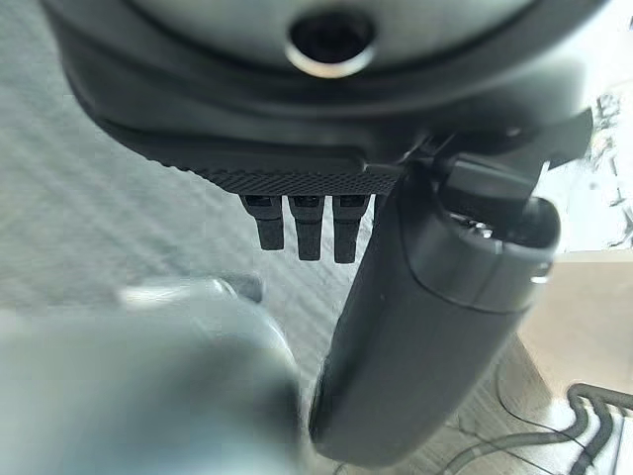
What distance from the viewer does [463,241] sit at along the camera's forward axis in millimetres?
48

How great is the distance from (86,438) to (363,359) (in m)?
0.088

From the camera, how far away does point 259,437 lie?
9.5 centimetres

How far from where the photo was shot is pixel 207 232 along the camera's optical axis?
22.35 inches

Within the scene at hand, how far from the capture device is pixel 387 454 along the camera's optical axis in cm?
7.9

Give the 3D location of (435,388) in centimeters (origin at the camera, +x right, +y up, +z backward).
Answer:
(2.2, -2.9, -6.3)

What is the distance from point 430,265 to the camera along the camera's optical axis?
5.1cm

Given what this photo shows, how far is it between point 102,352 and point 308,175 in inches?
3.58

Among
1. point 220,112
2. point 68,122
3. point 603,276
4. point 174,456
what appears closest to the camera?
point 220,112

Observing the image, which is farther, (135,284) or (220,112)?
(135,284)

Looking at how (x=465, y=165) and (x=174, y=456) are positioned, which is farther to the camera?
(x=174, y=456)

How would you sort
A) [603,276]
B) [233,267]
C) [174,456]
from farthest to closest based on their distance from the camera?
1. [603,276]
2. [233,267]
3. [174,456]

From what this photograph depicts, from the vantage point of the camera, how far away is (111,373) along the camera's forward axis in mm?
100

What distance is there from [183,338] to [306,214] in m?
0.073

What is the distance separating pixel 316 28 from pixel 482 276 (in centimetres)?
4.5

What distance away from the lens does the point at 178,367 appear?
0.343 ft

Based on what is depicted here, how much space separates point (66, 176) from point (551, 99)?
598 millimetres

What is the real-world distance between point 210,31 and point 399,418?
8.1 cm

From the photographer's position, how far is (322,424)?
79 millimetres

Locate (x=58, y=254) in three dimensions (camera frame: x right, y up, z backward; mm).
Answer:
(-406, -7, -446)

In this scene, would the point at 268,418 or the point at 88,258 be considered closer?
the point at 268,418

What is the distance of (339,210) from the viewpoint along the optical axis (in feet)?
0.429

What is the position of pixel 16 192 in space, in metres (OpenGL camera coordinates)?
(-0.444, 0.082, -0.416)
